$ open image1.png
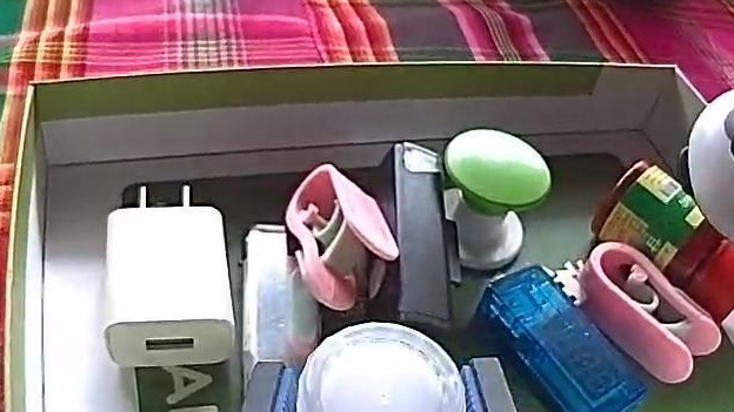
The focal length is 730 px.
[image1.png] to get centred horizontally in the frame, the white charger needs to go right.
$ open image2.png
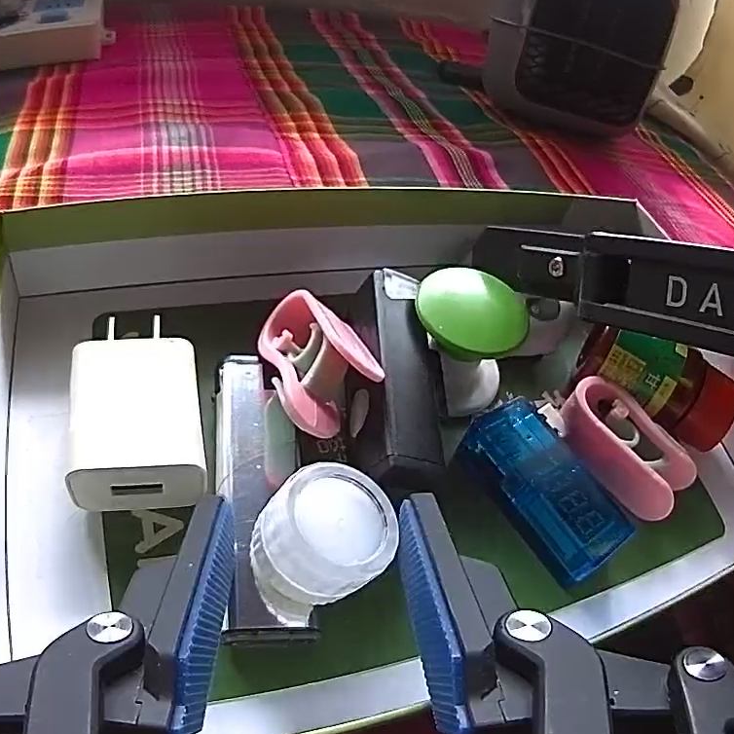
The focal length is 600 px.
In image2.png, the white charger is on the left.
